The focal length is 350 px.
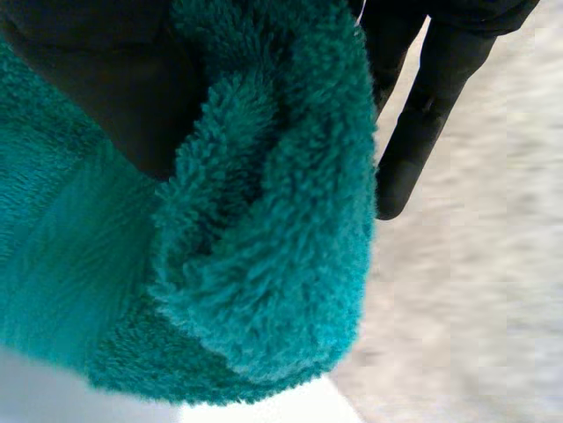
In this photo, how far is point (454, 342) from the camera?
0.486 metres

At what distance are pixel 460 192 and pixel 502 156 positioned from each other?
8.2 cm

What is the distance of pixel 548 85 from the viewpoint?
1.708 feet

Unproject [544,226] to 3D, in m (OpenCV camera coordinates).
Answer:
(0.373, 0.024, 0.480)

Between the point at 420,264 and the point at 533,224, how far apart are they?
164mm

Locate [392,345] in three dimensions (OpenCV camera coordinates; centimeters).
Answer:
(17.0, 20.4, 51.3)

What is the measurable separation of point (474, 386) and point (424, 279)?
5.98 inches

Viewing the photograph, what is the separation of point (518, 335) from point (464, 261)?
115 mm

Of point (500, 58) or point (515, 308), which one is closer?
point (515, 308)

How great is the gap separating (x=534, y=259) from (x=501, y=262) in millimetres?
40

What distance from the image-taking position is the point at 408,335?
20.04 inches

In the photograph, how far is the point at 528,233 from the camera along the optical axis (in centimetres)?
48.5

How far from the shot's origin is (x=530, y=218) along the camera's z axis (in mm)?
488

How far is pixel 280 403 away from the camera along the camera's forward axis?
14.52 inches

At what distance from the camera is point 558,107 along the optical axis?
50.9 centimetres

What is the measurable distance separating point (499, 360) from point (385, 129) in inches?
15.03

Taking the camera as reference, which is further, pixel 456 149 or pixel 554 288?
pixel 456 149

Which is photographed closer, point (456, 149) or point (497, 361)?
point (497, 361)

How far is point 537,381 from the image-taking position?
44.3cm

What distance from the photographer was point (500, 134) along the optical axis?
52.9cm

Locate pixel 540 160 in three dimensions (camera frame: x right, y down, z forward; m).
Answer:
(0.382, -0.070, 0.501)
